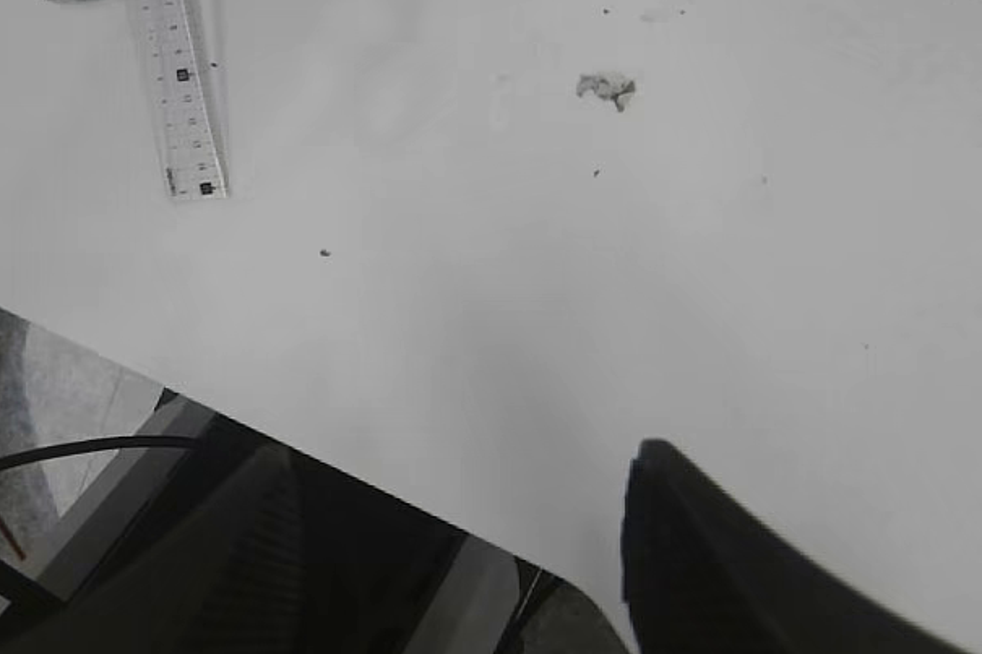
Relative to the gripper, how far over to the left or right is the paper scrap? 67 mm right
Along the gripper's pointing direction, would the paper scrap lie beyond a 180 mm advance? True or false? true
